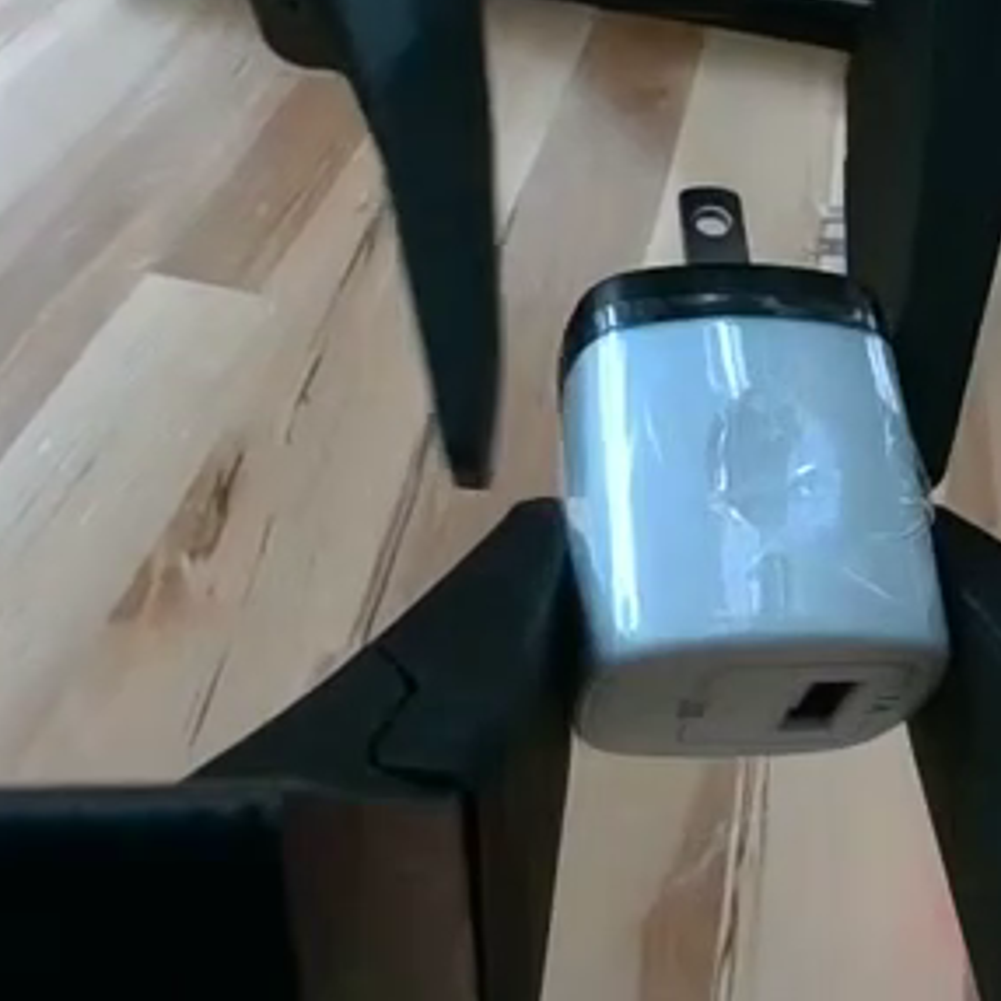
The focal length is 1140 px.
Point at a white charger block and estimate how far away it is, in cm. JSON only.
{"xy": [750, 547], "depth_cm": 8.2}
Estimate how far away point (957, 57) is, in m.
0.109
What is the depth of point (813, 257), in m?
0.351
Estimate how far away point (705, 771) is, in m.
0.224
